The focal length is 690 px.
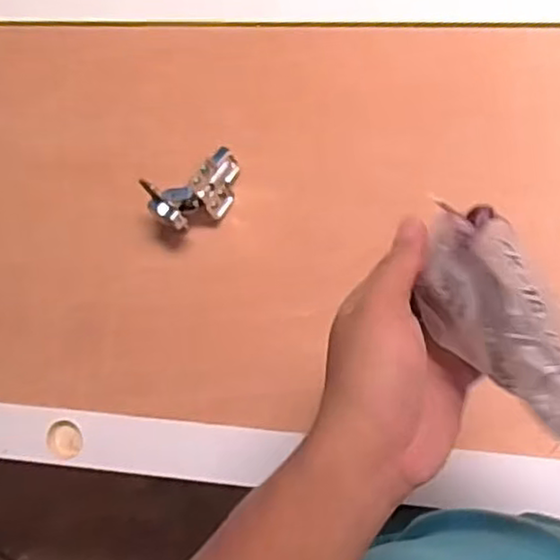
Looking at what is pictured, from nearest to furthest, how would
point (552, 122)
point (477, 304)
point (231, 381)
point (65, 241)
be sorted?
point (477, 304) < point (552, 122) < point (231, 381) < point (65, 241)

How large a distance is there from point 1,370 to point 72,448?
0.106 meters

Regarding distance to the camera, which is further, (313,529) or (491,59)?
(491,59)

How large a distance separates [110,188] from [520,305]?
0.446 metres

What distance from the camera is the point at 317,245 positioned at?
0.567 m

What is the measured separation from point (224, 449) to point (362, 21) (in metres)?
0.383

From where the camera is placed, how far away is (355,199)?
1.843ft

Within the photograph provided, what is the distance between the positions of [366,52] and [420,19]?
0.176 feet

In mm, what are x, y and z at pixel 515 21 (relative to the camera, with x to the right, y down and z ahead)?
(195, -215, 550)

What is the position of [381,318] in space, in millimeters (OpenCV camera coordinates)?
(47, 17, 311)

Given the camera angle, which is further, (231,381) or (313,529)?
(231,381)

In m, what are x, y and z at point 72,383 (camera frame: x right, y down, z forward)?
(-0.185, 0.095, 0.663)

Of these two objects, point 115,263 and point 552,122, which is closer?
point 552,122

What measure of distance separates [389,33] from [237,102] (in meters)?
0.142

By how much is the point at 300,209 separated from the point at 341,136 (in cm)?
7.0

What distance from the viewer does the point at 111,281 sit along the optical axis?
651 millimetres

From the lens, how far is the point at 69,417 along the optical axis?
25.49 inches

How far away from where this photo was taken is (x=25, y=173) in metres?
0.667

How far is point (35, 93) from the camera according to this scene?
0.659 meters

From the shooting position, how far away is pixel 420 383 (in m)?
0.311

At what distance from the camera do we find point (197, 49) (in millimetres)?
623

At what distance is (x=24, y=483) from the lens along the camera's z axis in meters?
1.607

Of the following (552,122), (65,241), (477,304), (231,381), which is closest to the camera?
(477,304)
